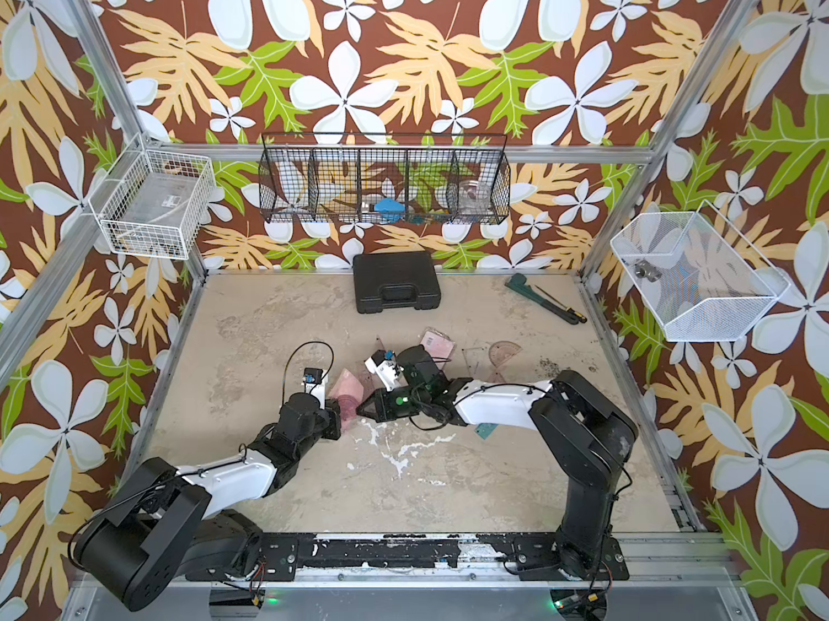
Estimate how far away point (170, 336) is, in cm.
111.4
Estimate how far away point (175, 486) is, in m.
0.481
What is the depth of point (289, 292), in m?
1.195
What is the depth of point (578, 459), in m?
0.493
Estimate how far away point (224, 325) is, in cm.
110.8
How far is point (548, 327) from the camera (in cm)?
111.4
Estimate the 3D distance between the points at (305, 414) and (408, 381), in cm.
20.4
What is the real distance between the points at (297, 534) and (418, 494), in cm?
25.2
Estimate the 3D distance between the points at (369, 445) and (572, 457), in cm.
48.5
